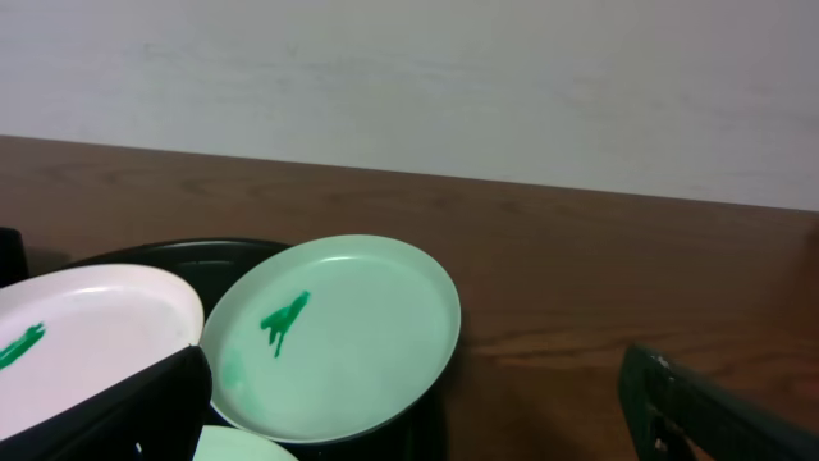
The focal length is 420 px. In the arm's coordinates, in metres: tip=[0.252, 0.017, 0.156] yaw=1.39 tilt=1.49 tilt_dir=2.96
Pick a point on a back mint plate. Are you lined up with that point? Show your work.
Back mint plate: at (339, 339)
Where the gripper would land if lowered straight down: below the picture
Error right in the picture ≈ -0.043 m
Error up in the picture ≈ 0.159 m
Picture right, in the arm's axes = (cos(yaw), sin(yaw)) = (cos(1.39), sin(1.39)) = (0.180, 0.984)
Picture up, in the arm's axes = (-sin(yaw), cos(yaw)) = (-0.984, 0.180)
Move = error right * picture right + error up * picture up = -0.043 * (0.180, 0.984) + 0.159 * (-0.984, 0.180) = (-0.164, -0.014) m
Target = tip + move = (0.252, 0.017) + (-0.164, -0.014) = (0.088, 0.003) m
Length of the move = sqrt((-0.164)^2 + (-0.014)^2) = 0.165 m
Lined up (within 0.02 m)? 0.165 >= 0.02, so no
